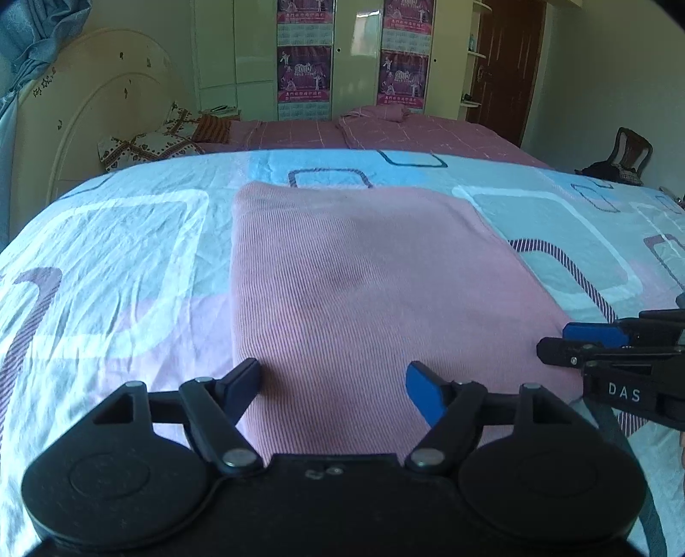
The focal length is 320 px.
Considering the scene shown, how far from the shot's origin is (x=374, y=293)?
0.196 meters

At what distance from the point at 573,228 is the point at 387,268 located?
0.381 meters

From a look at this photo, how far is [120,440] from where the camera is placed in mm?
56

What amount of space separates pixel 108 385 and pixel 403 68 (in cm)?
265.3

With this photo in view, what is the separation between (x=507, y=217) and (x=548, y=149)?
3.488m

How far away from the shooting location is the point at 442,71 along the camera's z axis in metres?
2.029

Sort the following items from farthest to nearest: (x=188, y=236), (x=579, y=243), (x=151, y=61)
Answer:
(x=151, y=61) > (x=579, y=243) > (x=188, y=236)

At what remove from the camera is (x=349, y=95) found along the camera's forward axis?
2.119 m

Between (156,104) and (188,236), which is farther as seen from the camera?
(156,104)

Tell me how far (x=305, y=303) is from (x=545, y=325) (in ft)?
0.551

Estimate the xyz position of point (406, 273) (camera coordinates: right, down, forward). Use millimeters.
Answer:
(50, -12, 215)

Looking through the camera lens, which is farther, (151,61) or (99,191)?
(151,61)

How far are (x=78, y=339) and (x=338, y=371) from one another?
7.98 inches

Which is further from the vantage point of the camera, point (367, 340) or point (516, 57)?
point (516, 57)

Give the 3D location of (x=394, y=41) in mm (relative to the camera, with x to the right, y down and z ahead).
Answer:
(451, -1879, 1834)

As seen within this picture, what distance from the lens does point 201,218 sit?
325mm

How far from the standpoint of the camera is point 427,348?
170 mm

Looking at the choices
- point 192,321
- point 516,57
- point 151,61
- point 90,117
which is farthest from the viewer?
point 516,57

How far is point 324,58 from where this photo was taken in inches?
74.35

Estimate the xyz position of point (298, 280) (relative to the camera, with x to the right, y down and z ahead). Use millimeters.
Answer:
(-22, -6, 197)

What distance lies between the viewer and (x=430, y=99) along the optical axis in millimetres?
2202

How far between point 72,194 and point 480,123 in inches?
139.12

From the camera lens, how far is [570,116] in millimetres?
2246
